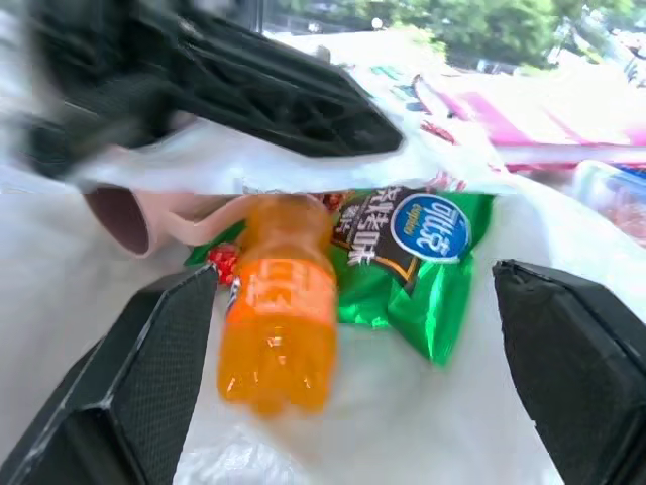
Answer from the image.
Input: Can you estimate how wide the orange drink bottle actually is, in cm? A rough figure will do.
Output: Measured across, the orange drink bottle comes to 5 centimeters.
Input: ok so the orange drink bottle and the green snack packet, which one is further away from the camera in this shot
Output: Checking the orange drink bottle against the green snack packet, the farther from the camera turns out to be the green snack packet.
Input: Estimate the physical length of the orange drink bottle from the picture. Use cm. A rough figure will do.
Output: Lengthwise, the orange drink bottle comes in at around 11 centimeters.
